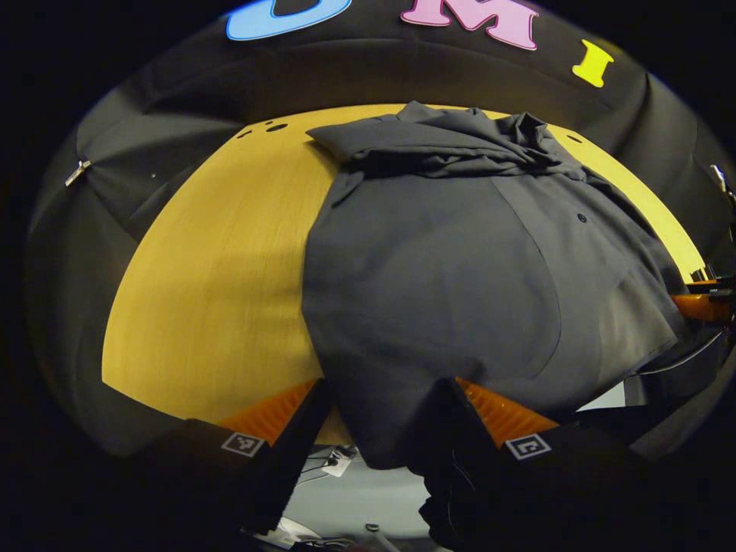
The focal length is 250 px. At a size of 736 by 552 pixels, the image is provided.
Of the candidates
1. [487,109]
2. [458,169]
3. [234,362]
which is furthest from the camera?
[487,109]

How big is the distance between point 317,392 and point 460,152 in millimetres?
284

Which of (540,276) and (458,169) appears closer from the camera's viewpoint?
(540,276)

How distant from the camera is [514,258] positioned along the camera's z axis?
0.588 feet

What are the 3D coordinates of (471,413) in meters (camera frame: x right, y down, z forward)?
(0.047, 0.073, 0.090)

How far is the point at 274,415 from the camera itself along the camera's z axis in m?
0.093

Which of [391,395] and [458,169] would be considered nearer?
[391,395]

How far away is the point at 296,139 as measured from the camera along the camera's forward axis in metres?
0.388

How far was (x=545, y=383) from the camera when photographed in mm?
117

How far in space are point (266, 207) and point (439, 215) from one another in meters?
0.191

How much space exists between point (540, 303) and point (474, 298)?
2.23 inches

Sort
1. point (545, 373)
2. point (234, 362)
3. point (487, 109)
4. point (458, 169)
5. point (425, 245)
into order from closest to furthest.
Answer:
point (545, 373)
point (234, 362)
point (425, 245)
point (458, 169)
point (487, 109)

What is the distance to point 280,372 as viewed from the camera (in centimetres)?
14.8

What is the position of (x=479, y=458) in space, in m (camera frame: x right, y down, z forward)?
(0.043, 0.084, 0.065)

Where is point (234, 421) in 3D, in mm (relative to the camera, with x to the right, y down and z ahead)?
(-64, 74, 81)

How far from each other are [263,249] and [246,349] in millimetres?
107

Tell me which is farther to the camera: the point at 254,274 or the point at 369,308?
the point at 254,274

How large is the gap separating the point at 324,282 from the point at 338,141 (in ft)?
0.710

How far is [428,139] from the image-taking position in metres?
0.233

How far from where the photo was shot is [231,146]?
440mm

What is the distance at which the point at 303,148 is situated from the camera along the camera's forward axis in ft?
1.167

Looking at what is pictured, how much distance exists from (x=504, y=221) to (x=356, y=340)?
0.184 meters

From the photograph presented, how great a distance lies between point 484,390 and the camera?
4.35 inches
